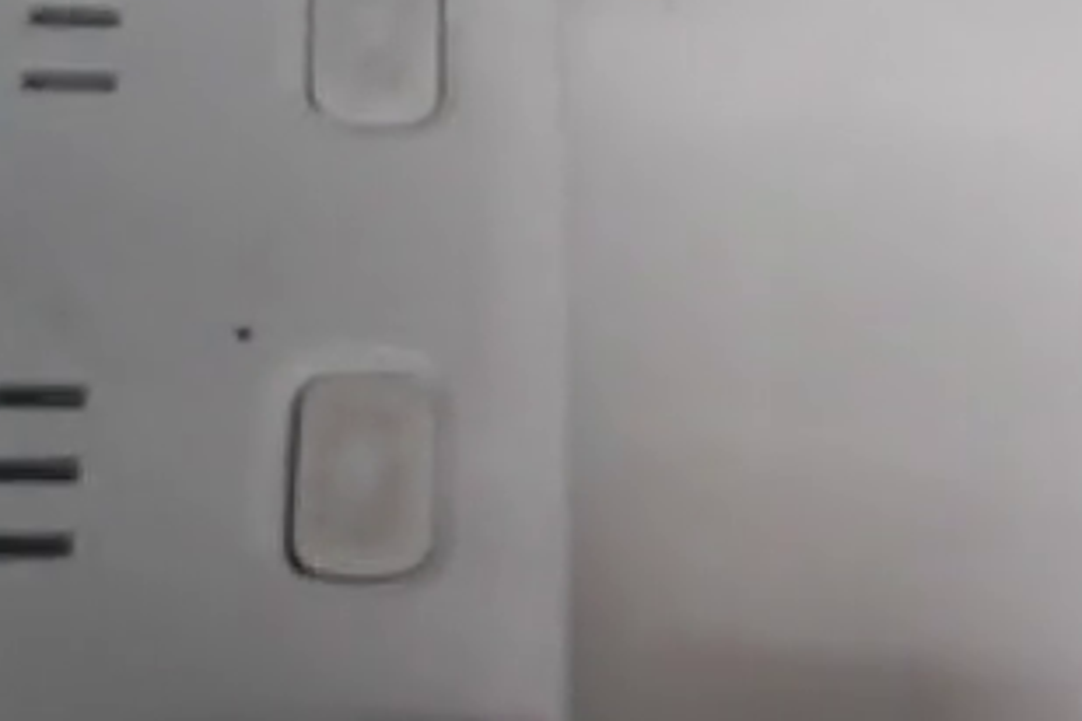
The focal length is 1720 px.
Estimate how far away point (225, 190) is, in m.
0.14
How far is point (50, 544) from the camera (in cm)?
13.0
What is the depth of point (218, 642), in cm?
12.9
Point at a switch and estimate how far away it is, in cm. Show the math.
Location: (358, 519)
Opposite edges: (362, 372), (362, 579)
Size in pixels = 579 - 372 = 207 px
Physical size ≈ 1.7 cm
Depth = focal length × physical size / size in pixels = 1720 × 1.7 / 207 = 14.1 cm
